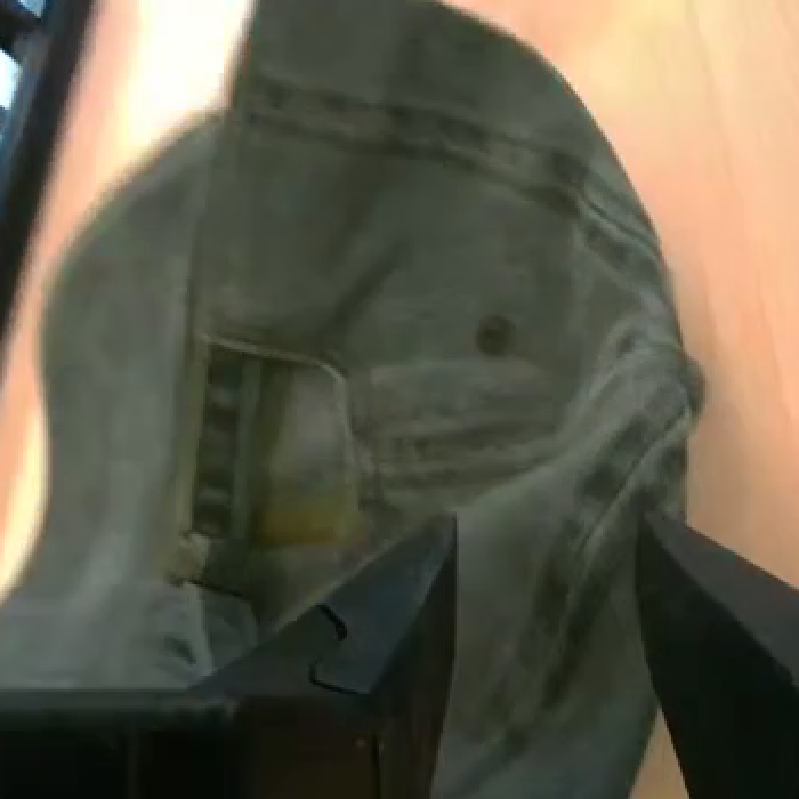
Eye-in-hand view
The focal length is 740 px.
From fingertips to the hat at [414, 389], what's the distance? 3.3 inches
